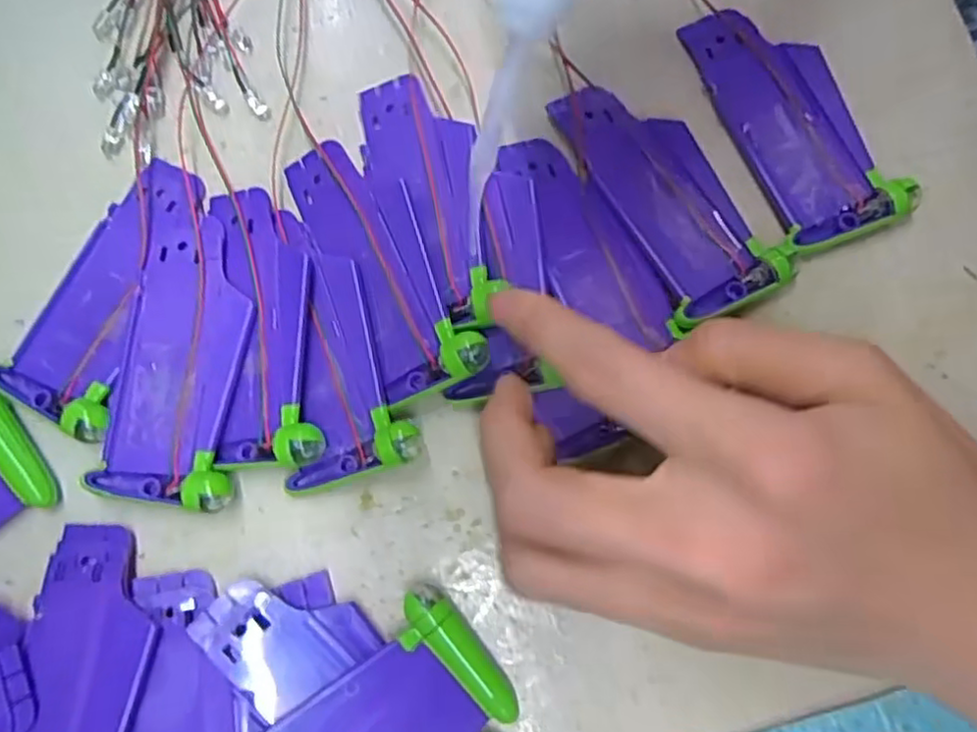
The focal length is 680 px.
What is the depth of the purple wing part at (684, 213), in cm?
21.9
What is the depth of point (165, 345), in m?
0.20
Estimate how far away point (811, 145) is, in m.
0.22
